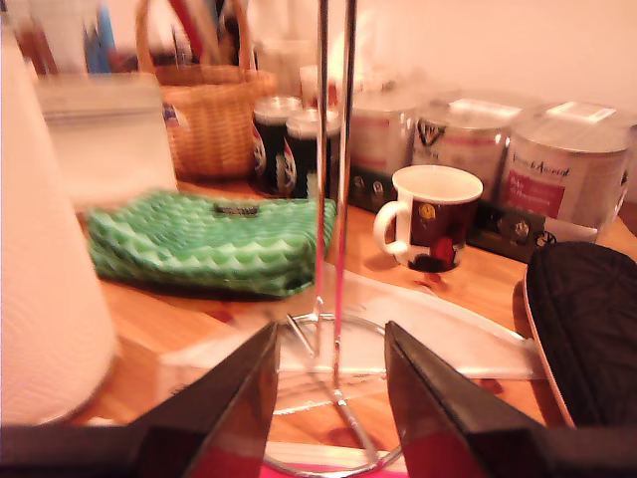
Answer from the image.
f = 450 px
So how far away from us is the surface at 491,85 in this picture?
Close to 613 mm.
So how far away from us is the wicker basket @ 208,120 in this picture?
Close to 555 mm.
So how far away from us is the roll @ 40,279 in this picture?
Close to 236 mm.
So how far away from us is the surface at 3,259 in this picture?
Close to 218 mm.
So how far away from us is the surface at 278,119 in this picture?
Close to 508 mm.
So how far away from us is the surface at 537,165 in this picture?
Close to 404 mm.
